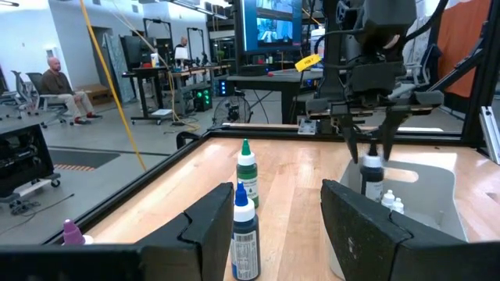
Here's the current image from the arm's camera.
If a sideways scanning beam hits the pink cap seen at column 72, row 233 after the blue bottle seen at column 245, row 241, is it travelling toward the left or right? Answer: left
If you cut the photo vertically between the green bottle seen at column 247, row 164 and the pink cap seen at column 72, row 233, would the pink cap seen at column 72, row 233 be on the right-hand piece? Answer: no
